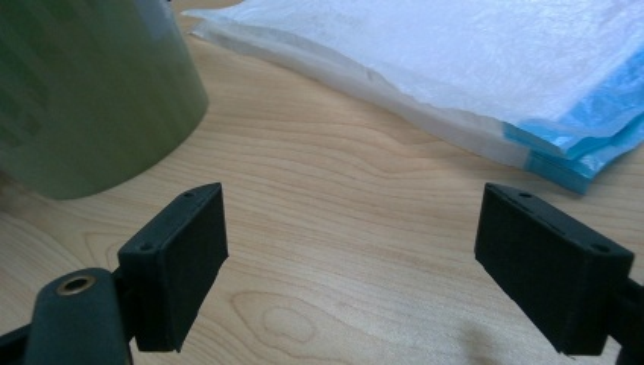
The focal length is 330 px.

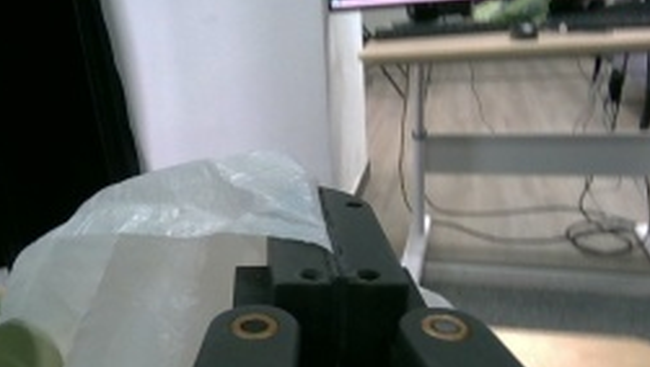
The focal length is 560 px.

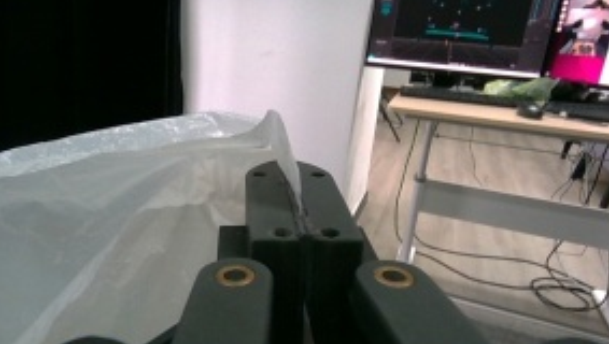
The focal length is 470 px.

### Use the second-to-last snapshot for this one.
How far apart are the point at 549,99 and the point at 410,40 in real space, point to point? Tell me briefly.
That's roughly 226.5 cm.

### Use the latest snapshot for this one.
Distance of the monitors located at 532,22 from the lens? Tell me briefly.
The camera is 168.0 cm from the monitors located at 532,22.

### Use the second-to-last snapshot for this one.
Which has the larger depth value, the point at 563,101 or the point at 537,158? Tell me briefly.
The point at 563,101 is farther.

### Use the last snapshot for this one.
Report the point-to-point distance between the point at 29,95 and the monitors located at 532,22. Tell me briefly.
About 165.7 cm apart.

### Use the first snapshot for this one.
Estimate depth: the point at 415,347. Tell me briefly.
Somewhere near 12.1 cm.

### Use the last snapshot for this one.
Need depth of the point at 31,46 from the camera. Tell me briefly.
About 129.2 cm from the camera.

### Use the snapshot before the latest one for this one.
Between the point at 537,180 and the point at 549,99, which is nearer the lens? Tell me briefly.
The point at 537,180, by the look of it.

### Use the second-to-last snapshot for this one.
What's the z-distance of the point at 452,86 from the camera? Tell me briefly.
Around 413.0 cm.

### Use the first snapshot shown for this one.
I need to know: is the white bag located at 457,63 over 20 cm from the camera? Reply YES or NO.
YES

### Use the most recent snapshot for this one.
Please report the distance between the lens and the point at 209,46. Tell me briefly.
184.0 cm or so.

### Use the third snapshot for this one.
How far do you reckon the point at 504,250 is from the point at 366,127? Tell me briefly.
Around 85.5 cm.

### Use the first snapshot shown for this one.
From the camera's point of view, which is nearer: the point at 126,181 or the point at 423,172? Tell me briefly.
It looks like the point at 423,172 is nearer.

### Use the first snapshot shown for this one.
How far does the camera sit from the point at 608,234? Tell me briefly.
Close to 13.1 cm.

